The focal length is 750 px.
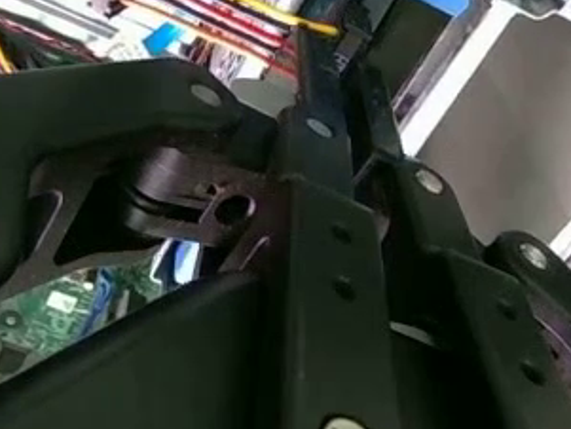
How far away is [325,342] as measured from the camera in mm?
77

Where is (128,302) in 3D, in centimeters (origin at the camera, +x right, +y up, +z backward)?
(-7.2, -4.0, -34.8)

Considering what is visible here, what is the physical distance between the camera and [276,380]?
7.2 cm

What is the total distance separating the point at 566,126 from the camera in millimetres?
216

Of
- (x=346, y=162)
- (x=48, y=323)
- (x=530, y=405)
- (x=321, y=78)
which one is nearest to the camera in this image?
(x=530, y=405)

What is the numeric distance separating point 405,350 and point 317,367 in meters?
0.023

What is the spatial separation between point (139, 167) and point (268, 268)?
2.8 cm

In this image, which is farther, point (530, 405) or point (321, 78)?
point (321, 78)

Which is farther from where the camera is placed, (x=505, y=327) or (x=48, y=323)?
(x=48, y=323)

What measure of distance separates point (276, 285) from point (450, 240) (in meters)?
0.037

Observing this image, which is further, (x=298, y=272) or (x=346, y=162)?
(x=346, y=162)

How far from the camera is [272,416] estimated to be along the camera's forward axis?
0.069 m

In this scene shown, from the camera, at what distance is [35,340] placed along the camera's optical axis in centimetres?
40.2

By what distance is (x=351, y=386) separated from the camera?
7.4 centimetres

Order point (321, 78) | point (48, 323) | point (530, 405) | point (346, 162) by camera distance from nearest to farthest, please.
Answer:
1. point (530, 405)
2. point (346, 162)
3. point (321, 78)
4. point (48, 323)

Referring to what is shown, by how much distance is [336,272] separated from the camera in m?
0.087

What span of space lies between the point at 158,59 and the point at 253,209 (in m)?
0.027

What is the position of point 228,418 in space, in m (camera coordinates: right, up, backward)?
(-0.005, -0.019, -0.073)

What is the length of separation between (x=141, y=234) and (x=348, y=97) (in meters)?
0.054

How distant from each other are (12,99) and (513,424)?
6.7 cm

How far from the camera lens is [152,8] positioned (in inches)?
5.92

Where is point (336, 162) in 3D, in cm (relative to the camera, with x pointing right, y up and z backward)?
(0.8, 0.8, -11.6)

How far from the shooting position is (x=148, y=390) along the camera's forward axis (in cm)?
7.2
